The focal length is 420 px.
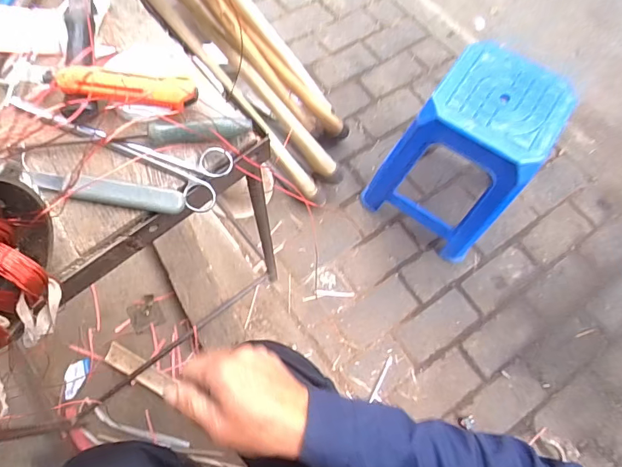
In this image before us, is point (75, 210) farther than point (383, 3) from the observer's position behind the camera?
No

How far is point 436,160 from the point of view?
1404 millimetres

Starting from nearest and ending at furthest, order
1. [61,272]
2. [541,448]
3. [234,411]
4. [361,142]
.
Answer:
[234,411]
[61,272]
[541,448]
[361,142]

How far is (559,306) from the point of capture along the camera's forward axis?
1244 millimetres

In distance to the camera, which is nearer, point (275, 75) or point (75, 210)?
point (75, 210)

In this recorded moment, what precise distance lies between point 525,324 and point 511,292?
97 mm

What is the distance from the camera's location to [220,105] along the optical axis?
1.469 feet

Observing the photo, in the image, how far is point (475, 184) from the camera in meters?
1.40

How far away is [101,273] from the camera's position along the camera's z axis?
1.325 ft

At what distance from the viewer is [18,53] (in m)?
0.45

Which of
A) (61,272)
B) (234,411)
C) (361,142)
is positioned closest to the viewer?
(234,411)

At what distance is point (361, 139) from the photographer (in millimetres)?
1441

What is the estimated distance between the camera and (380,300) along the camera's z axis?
47.93 inches

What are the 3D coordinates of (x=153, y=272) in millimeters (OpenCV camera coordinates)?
(-384, 95, 995)

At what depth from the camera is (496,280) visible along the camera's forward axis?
126.4 cm

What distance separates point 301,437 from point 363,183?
1111mm

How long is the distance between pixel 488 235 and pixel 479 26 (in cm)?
142.4

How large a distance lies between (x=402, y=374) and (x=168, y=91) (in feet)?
3.23

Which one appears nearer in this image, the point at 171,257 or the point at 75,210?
the point at 75,210

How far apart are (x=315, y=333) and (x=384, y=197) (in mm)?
448

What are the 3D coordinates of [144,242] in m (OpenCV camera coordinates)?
(-0.171, 0.009, 0.419)

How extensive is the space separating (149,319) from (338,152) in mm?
806

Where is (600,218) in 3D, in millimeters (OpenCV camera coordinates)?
(934, -49, 1399)
